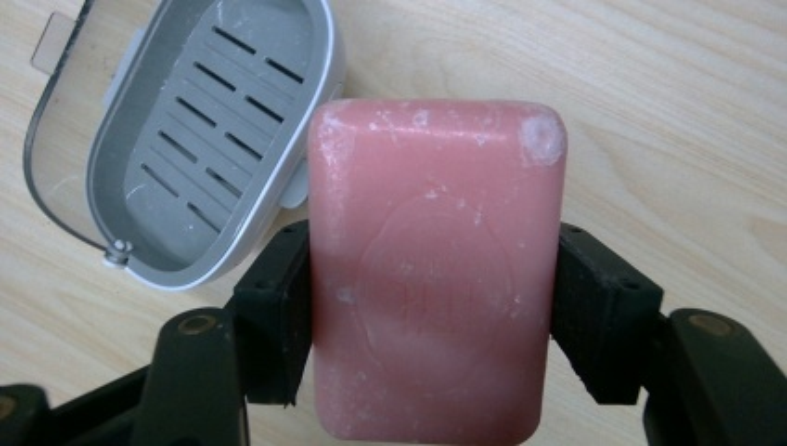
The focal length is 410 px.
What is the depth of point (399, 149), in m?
0.077
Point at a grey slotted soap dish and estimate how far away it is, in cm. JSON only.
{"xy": [227, 78], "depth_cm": 16.1}
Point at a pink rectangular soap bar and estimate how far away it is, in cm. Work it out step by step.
Location: (435, 171)
Edge pixels: (314, 272), (554, 272)
Size in the image = 554 − 314 = 240 px
Real size ≈ 4.9 cm
Distance from the camera = focal length × real size / size in the image = 410 × 4.9 / 240 = 8.4 cm
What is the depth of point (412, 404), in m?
0.085
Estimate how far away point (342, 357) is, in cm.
8.5
